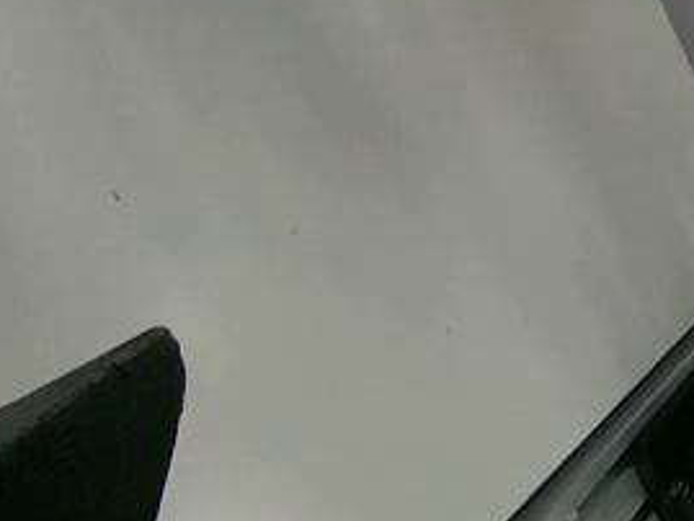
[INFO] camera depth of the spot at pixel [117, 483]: 12.9 centimetres
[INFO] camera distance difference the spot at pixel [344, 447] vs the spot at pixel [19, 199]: 6.3 centimetres
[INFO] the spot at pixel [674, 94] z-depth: 75.6 centimetres
